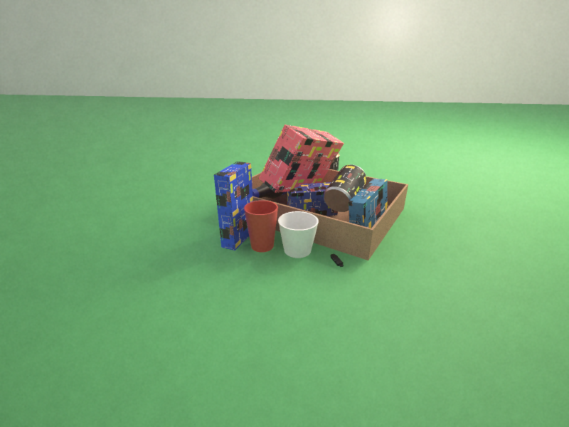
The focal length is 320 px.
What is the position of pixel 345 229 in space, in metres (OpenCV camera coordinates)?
(0.131, 0.034, 0.677)

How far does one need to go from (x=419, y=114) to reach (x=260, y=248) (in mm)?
2101

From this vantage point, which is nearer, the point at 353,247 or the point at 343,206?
the point at 353,247

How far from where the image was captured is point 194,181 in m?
1.092

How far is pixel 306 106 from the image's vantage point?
2.678 m

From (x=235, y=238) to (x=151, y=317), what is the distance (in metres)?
0.238

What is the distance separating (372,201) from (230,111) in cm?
196.9

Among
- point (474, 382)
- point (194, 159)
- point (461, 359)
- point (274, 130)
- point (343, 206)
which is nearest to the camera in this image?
point (474, 382)

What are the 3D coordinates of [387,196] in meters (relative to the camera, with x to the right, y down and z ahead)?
(0.298, -0.048, 0.908)

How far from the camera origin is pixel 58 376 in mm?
432

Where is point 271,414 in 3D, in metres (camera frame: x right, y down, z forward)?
(-0.016, 0.246, 0.386)

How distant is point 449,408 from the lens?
1.291 ft

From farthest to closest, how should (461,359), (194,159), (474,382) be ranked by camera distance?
1. (194,159)
2. (461,359)
3. (474,382)

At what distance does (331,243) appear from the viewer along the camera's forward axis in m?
0.711

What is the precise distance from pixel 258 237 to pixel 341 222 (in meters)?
0.182

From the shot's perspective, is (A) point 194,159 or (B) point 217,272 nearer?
(B) point 217,272

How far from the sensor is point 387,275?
2.069 feet

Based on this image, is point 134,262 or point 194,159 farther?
point 194,159

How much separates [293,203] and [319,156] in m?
0.141

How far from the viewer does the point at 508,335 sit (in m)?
0.495

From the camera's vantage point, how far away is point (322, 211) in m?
0.845

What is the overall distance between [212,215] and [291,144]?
0.986 feet

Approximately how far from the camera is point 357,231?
662 millimetres
